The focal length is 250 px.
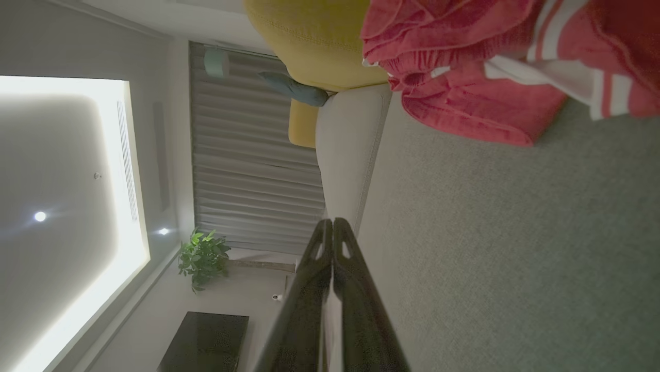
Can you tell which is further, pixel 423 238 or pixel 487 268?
pixel 423 238

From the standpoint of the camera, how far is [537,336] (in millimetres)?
130

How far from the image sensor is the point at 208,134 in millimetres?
3715

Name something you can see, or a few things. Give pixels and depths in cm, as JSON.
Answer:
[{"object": "garment", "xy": [479, 67], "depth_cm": 15.8}]

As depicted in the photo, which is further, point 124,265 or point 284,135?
point 284,135

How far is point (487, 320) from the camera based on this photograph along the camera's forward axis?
15.9 centimetres

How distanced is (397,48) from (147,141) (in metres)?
3.904

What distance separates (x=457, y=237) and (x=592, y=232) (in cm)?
8.5

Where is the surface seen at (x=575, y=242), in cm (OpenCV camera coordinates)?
(11.6, 1.7, 11.6)

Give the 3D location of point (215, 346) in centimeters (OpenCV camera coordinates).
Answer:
(-120.1, 145.5, 261.6)

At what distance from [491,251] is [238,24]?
7.638 feet

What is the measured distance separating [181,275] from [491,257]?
424.9 centimetres

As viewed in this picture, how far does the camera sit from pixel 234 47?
3.231 m

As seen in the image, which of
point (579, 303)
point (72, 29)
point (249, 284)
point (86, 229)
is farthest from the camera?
point (249, 284)

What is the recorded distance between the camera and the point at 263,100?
3.590 meters

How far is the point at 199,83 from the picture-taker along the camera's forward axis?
3.467 metres

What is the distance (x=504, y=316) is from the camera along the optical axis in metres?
0.149

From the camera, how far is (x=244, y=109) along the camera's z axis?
3.621 meters
